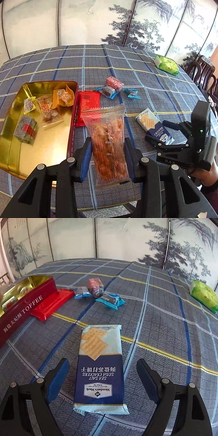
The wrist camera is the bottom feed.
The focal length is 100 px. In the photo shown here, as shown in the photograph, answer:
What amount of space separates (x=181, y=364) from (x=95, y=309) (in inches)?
7.15

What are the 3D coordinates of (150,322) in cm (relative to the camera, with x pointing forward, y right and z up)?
(18.0, 7.7, 0.8)

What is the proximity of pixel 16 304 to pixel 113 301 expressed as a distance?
0.658 ft

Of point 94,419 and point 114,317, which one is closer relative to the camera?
point 94,419

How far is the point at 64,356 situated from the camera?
132 millimetres

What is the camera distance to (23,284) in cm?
25.2

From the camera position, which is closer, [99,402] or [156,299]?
[99,402]

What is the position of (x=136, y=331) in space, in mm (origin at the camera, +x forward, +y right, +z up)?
(167, 45, -6)

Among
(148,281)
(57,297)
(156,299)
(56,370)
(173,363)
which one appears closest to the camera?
(56,370)

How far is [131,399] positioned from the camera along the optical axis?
99mm

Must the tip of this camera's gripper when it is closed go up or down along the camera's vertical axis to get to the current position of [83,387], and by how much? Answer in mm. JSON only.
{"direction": "down", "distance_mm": 22}

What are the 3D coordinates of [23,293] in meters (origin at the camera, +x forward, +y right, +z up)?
(0.239, -0.278, 0.117)

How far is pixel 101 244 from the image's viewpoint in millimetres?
574

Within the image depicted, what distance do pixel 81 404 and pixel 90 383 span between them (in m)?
0.027

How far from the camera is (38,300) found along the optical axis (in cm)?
19.7

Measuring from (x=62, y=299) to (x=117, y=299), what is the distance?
0.119m

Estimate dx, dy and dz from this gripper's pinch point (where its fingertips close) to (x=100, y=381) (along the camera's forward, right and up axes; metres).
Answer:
(-0.028, -0.001, -0.016)

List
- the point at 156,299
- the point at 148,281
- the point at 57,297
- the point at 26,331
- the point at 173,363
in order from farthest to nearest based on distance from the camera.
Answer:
the point at 148,281 → the point at 156,299 → the point at 57,297 → the point at 26,331 → the point at 173,363

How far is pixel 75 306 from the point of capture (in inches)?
8.06

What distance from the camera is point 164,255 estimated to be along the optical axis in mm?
470

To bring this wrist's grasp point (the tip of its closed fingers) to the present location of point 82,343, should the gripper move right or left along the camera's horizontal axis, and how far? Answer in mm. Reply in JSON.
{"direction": "left", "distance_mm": 28}

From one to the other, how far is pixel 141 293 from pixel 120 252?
0.546 m

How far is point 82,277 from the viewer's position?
309mm

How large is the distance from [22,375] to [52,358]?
64 mm

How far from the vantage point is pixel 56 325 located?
17.1cm

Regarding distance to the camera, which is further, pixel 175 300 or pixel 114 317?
pixel 175 300

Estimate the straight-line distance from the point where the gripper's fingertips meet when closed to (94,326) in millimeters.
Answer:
50
